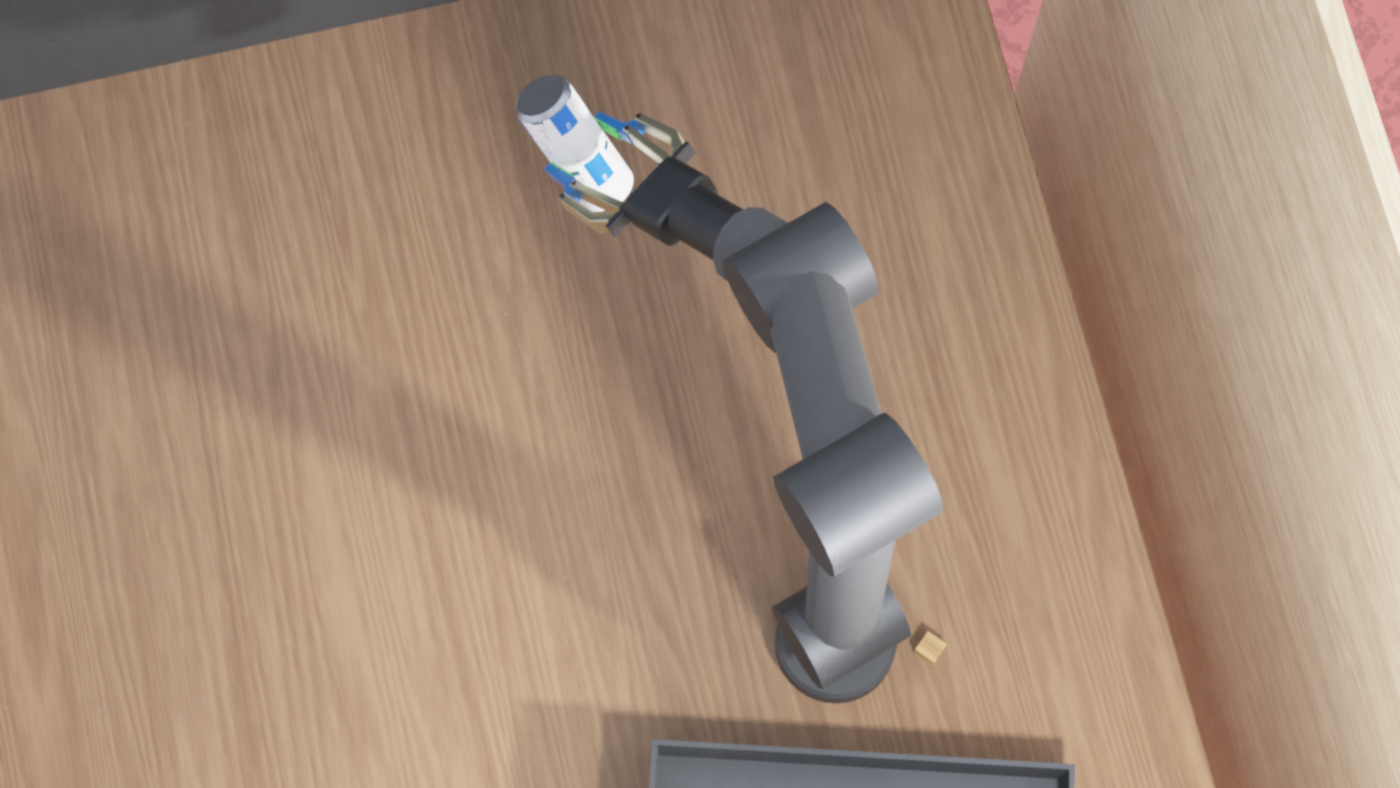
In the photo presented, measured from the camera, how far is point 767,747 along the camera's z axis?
224.2 centimetres

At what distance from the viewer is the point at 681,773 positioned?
2.307m

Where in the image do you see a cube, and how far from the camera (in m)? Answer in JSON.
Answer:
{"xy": [930, 648], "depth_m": 2.320}

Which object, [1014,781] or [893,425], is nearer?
[893,425]

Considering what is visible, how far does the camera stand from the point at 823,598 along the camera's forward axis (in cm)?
203.4

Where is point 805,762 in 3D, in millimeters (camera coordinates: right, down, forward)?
(97, 340, 2299)

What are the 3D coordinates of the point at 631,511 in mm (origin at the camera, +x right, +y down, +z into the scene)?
(-65, 112, 2377)

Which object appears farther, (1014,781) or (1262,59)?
(1014,781)

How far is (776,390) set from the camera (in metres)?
2.409

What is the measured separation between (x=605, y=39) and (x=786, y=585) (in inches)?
23.06

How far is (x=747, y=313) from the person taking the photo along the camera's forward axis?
2001 millimetres

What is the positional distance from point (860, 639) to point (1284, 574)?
1.744ft

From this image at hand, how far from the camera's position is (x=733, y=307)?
2.432 meters

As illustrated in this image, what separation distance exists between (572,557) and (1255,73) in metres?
0.769

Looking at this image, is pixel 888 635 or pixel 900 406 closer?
pixel 888 635

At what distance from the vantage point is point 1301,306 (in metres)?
2.213

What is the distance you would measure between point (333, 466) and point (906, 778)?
619 millimetres

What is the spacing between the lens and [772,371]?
7.922 ft
